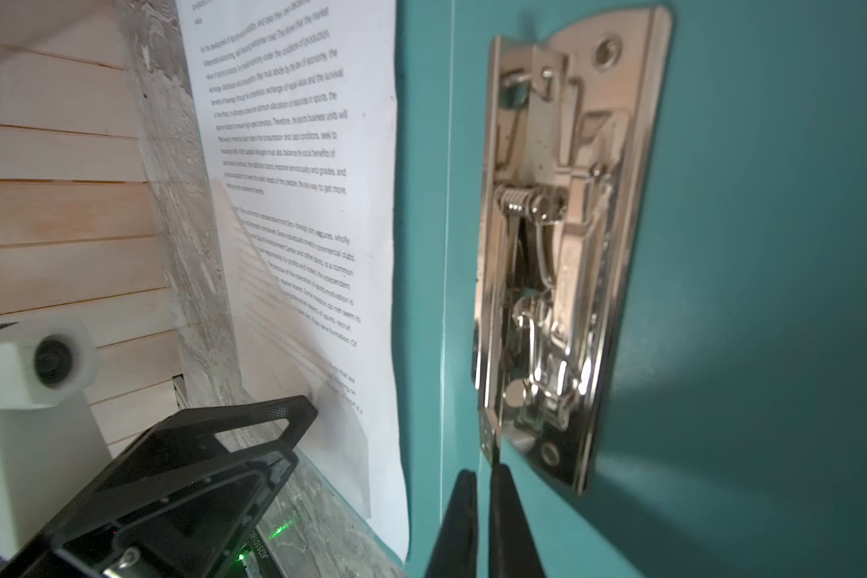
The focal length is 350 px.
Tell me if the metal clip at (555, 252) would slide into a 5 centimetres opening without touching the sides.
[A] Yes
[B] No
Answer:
A
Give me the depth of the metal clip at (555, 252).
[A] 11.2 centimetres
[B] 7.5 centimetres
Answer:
B
